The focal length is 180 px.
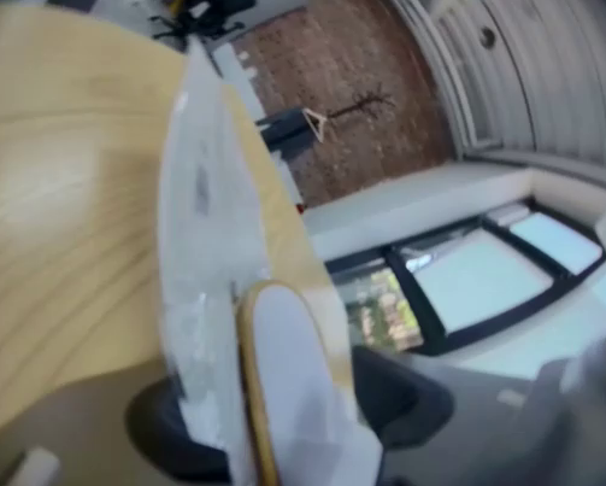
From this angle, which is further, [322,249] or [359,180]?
[359,180]

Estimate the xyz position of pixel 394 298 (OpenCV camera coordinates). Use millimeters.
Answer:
(626, 368, 1127)

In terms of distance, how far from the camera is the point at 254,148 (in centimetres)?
28.9

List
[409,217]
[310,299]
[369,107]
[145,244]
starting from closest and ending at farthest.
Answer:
[145,244] < [310,299] < [409,217] < [369,107]

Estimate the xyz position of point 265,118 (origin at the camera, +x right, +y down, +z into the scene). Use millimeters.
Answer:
(-396, -1375, 1783)

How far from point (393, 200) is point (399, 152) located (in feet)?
3.604

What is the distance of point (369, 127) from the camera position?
6.523 feet

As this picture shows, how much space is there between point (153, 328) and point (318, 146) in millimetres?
2458

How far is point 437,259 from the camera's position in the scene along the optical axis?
1.230 metres

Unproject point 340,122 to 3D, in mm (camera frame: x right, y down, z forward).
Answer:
(460, -1480, 2008)

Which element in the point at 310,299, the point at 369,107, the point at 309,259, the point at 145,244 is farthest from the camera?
the point at 369,107

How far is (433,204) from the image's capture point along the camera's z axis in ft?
3.923

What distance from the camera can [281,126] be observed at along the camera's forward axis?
6.031 ft

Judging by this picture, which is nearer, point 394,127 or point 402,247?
point 402,247

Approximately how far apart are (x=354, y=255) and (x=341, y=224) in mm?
267

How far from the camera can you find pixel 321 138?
185.4 cm

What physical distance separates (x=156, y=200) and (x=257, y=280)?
10.6 cm

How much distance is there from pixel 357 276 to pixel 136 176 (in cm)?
153.8

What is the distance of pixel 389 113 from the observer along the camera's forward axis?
1884 millimetres

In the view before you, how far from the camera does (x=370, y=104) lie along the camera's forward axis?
187.0cm

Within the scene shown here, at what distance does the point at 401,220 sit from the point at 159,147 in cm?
145.2

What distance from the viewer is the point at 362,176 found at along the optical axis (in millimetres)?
2246

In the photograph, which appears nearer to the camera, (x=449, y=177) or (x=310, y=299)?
(x=310, y=299)
